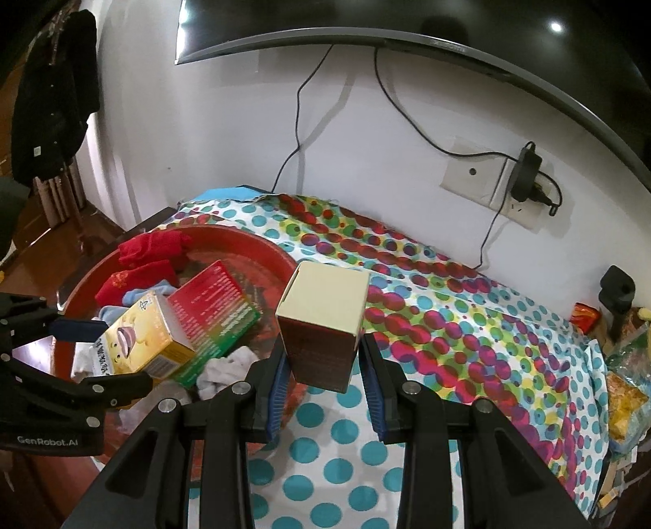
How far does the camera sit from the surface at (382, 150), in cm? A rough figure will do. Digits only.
35
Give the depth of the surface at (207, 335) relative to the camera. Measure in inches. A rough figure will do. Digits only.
8
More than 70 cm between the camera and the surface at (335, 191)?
No.
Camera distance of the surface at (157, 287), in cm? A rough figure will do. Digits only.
21
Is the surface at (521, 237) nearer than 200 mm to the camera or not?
No.
